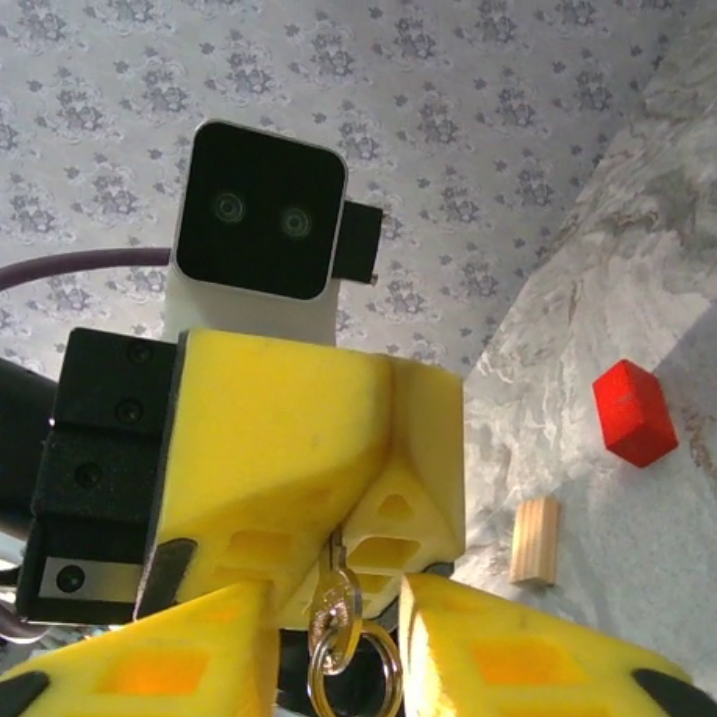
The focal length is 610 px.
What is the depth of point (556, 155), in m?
0.647
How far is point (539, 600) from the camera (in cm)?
40.1
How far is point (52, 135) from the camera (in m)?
0.596
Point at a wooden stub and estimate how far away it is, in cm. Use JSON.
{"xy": [539, 542], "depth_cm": 40.6}
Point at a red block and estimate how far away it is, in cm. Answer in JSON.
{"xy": [636, 414], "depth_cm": 35.7}
